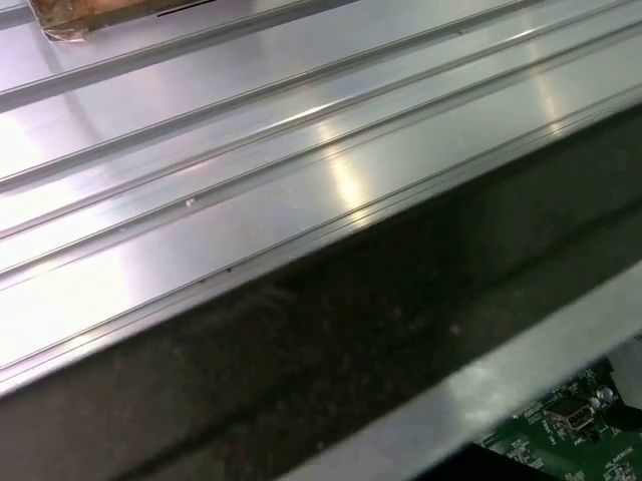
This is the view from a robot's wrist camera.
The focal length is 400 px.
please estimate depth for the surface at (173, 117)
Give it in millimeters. 201 mm
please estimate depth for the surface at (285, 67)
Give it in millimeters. 215 mm
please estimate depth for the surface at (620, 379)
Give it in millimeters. 203 mm
